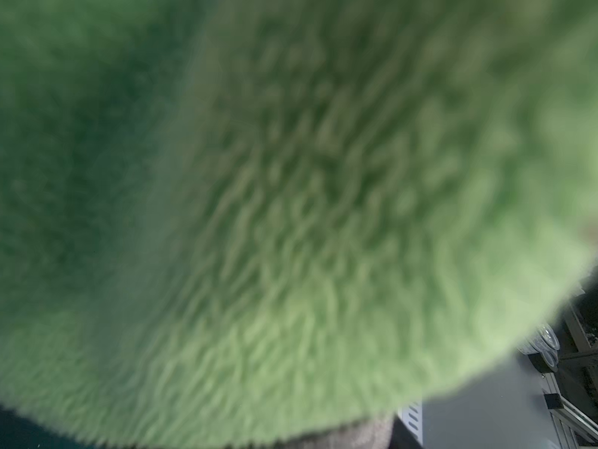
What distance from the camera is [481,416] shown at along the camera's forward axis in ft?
1.465

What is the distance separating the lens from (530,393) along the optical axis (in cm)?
57.3

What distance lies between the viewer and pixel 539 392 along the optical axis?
59.1 centimetres

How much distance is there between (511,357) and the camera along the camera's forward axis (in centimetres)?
60.4

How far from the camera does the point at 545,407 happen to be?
0.573 metres

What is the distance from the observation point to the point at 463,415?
0.424m
